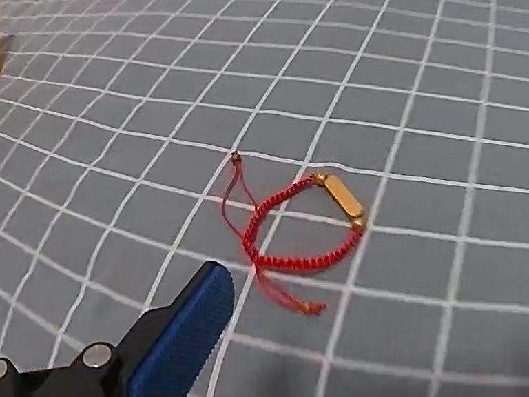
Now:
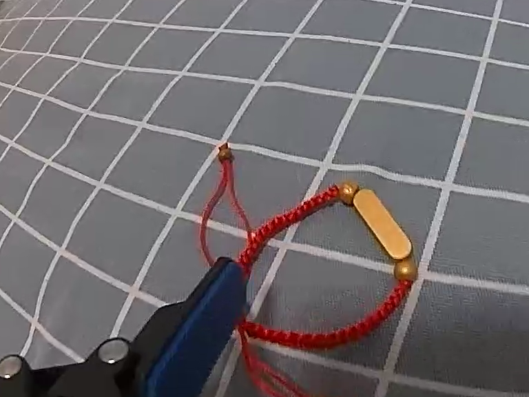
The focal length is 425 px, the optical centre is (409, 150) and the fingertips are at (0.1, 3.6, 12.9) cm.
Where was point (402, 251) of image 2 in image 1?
[357, 212]
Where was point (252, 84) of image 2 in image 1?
[250, 112]
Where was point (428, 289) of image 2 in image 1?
[374, 235]
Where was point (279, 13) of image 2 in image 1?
[266, 60]
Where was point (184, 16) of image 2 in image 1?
[190, 60]
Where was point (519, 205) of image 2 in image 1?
[435, 186]
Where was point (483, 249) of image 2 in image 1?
[410, 212]
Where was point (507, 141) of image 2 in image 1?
[429, 147]
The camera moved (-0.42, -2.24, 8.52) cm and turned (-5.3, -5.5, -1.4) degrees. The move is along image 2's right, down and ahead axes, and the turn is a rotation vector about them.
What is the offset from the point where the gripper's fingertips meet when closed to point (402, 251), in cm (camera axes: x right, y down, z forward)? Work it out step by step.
In image 1: (357, 212)
Lens distortion: small
With the camera's turn undone = (357, 212) rotated by (5.3, 5.5, 1.4) degrees = (397, 171)
Parallax in y = 171 − 251 = -80 px
Pixels from centre = 171 − 150 = 21 px
Depth = (focal length × move down − pixels from centre × move ahead) / parallax = (425 × (-2.24) − 21 × 8.52) / (-80) = (-952 − 178.92) / (-80) = -1130.92 / (-80) = 14.1 cm
Right of the camera = (x − centre x) × depth / focal length = (402 − 409) × 14.1 / 425 = -0.2 cm
Down from the camera = (y − centre y) × depth / focal length = (251 − 150) × 14.1 / 425 = 3.4 cm
Offset = (right, down, depth) − fingertips = (-0.2, 3.4, 14.1) − (0.1, 3.6, 12.9) = (-0.3, -0.2, 1.2) cm
Between the fingers? maybe
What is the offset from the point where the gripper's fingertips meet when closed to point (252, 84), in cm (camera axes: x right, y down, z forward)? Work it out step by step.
In image 1: (250, 112)
Lens distortion: too large to triangulate
Depth ≈ 19.5 cm
Right of the camera ≈ -7.7 cm
Down from the camera ≈ -3.2 cm
Offset = (right, down, depth) − fingertips = (-7.7, -3.2, 19.5) − (0.1, 3.6, 12.9) = (-7.8, -6.8, 6.6) cm
Between the fingers? no
